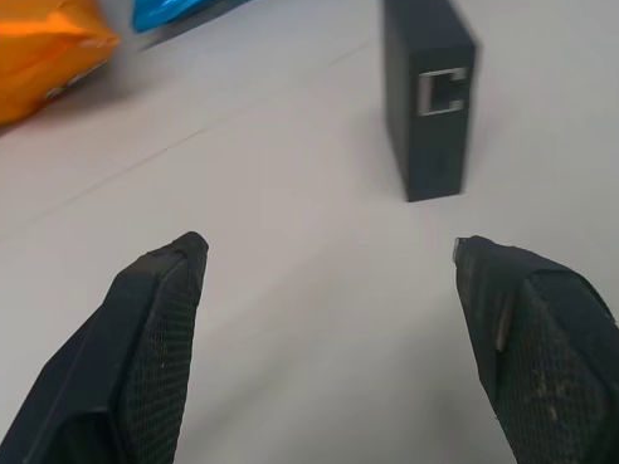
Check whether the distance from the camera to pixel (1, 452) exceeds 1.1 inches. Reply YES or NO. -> YES
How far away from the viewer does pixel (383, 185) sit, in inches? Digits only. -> 6.6
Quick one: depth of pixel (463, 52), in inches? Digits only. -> 4.9
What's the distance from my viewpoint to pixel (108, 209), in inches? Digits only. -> 7.5
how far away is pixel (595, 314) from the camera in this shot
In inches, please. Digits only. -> 2.7
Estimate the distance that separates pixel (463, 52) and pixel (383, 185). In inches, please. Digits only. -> 2.1
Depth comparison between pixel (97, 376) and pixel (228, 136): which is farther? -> pixel (228, 136)
